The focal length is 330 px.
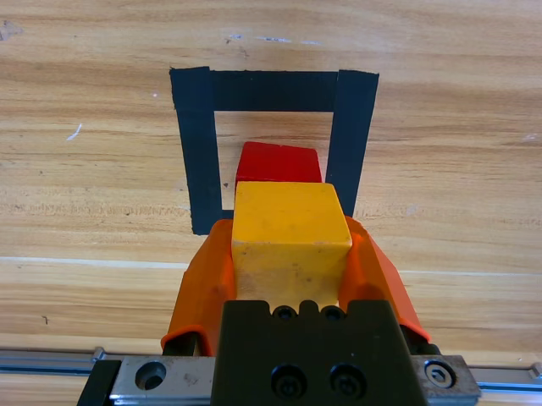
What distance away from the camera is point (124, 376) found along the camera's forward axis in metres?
0.07

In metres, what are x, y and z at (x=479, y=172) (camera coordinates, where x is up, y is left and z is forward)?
(0.022, -0.120, 0.188)

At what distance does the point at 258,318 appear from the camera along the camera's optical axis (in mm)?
74

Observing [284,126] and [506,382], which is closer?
[284,126]

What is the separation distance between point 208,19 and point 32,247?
19.9cm

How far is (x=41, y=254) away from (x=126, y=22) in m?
0.17

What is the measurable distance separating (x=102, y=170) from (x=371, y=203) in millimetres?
163

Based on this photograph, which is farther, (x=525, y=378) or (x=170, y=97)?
(x=525, y=378)

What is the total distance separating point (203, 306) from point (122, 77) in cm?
13.1

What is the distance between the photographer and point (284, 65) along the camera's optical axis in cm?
16.0

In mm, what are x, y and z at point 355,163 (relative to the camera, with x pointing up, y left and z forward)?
(26, -48, 188)

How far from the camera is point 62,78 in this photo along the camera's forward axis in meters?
0.17

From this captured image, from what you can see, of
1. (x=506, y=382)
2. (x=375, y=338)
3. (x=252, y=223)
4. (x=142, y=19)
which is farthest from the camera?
(x=506, y=382)

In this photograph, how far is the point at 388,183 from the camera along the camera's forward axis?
0.639ft

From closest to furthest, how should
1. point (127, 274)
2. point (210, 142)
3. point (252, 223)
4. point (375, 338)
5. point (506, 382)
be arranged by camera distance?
point (375, 338) → point (252, 223) → point (210, 142) → point (127, 274) → point (506, 382)

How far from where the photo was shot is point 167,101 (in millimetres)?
172

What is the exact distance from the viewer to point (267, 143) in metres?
0.18

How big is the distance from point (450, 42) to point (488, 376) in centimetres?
28.5

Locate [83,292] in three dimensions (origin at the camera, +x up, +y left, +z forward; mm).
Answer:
(-64, 146, 257)

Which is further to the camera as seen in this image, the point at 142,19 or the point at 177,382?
the point at 142,19

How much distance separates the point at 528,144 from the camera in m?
0.18

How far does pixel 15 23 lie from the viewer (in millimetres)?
154
